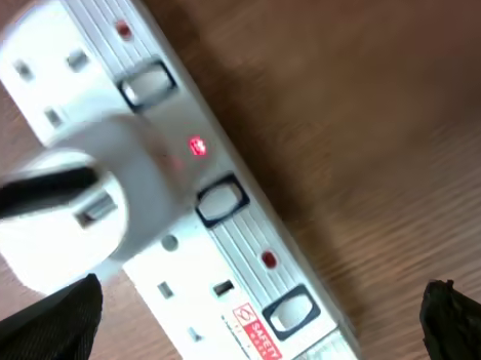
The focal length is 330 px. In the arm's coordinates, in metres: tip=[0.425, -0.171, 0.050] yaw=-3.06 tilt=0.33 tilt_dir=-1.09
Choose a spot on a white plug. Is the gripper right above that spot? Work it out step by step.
White plug: pixel (91, 222)
Going straight down, the gripper lands at: (275, 249)
Offset right in the picture ≈ -0.054 m
Offset up in the picture ≈ 0.019 m
Picture right, in the arm's axes = (cos(yaw), sin(yaw)) = (cos(-3.06), sin(-3.06)) = (-0.997, -0.082)
Picture up, in the arm's axes = (-sin(yaw), cos(yaw)) = (0.082, -0.997)
Move = offset right × picture right + offset up × picture up = -0.054 × (-0.997, -0.082) + 0.019 × (0.082, -0.997) = (0.055, -0.015) m
Target = tip + move = (0.425, -0.171) + (0.055, -0.015) = (0.480, -0.186) m
Length of the move = √(0.055² + (-0.015)²) = 0.057 m
Lined up (within 0.02 m)? 0.057 ≥ 0.02, so no
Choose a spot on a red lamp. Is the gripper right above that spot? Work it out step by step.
Red lamp: pixel (197, 146)
Going straight down, the gripper lands at: (275, 249)
Offset right in the picture ≈ -0.032 m
Offset up in the picture ≈ 0.042 m
Picture right, in the arm's axes = (cos(yaw), sin(yaw)) = (cos(-3.06), sin(-3.06)) = (-0.997, -0.082)
Picture up, in the arm's axes = (-sin(yaw), cos(yaw)) = (0.082, -0.997)
Move = offset right × picture right + offset up × picture up = -0.032 × (-0.997, -0.082) + 0.042 × (0.082, -0.997) = (0.035, -0.039) m
Target = tip + move = (0.425, -0.171) + (0.035, -0.039) = (0.460, -0.210) m
Length of the move = √(0.035² + (-0.039)²) = 0.052 m
Lined up (within 0.02 m)? 0.052 ≥ 0.02, so no
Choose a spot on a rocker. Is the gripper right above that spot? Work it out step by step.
Rocker: pixel (219, 199)
Going straight down, the gripper lands at: (275, 249)
Offset right in the picture ≈ -0.021 m
Offset up in the picture ≈ 0.021 m
Picture right, in the arm's axes = (cos(yaw), sin(yaw)) = (cos(-3.06), sin(-3.06)) = (-0.997, -0.082)
Picture up, in the arm's axes = (-sin(yaw), cos(yaw)) = (0.082, -0.997)
Move = offset right × picture right + offset up × picture up = -0.021 × (-0.997, -0.082) + 0.021 × (0.082, -0.997) = (0.023, -0.019) m
Target = tip + move = (0.425, -0.171) + (0.023, -0.019) = (0.448, -0.190) m
Length of the move = √(0.023² + (-0.019)²) = 0.030 m
Lined up (within 0.02 m)? 0.030 ≥ 0.02, so no
